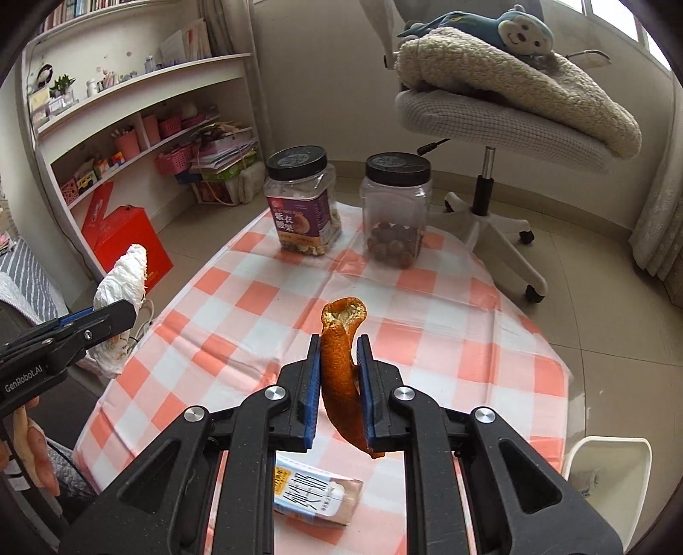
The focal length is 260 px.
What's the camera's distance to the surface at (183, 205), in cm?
129.5
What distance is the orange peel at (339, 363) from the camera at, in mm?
104
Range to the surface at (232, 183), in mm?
1156
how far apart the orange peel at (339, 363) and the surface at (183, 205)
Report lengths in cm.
157.3
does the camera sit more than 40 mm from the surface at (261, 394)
yes
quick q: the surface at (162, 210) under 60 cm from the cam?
no
